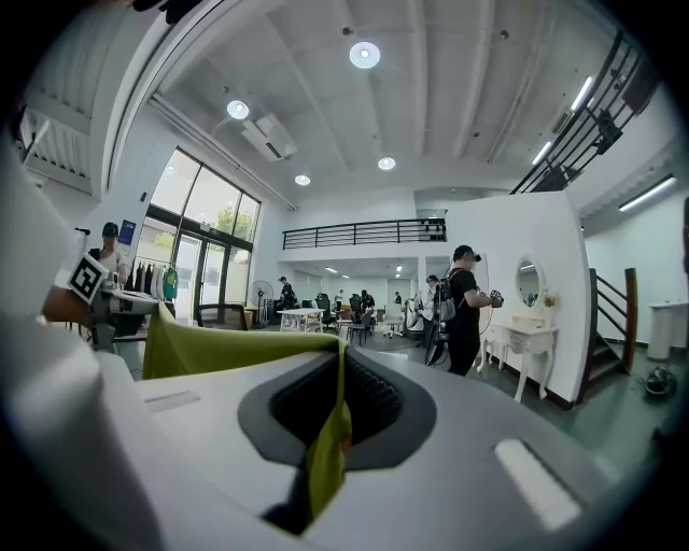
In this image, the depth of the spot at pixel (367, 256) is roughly 5071mm.
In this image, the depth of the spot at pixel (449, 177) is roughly 4744mm.
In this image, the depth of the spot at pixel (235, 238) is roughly 4491mm.
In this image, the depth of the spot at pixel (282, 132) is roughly 3340mm.
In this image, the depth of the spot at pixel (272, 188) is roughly 5002mm.
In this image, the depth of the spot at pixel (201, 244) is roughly 3536mm.
